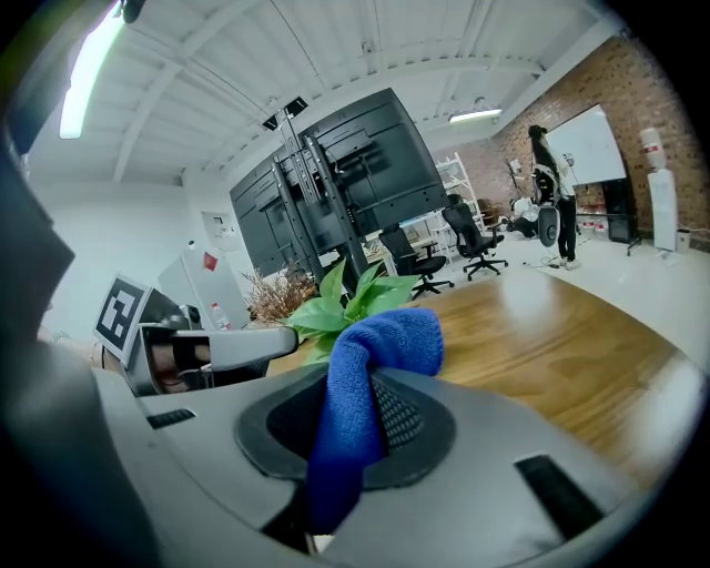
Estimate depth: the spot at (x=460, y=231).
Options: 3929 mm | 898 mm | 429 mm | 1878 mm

1878 mm

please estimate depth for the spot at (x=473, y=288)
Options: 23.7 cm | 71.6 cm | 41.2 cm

41.2 cm

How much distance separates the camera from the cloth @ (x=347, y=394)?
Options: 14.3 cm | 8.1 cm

8.1 cm

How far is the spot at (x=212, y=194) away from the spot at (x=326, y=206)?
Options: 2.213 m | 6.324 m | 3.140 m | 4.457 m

2.213 m

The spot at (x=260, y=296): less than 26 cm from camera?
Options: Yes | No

No

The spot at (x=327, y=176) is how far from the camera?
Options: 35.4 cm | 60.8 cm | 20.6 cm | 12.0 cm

60.8 cm

